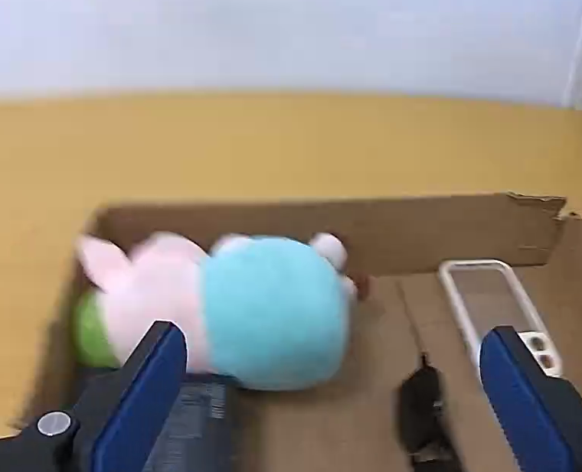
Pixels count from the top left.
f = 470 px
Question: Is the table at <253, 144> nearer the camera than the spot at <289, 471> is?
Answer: No

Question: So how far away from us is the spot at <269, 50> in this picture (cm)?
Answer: Looks like 77.8 centimetres.

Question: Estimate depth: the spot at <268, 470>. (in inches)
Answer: The depth is 10.8 inches.

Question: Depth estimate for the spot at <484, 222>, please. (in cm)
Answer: Somewhere near 41.4 centimetres.

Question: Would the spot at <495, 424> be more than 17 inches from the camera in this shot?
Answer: No

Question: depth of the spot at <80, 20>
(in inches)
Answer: I'd estimate 27.6 inches.

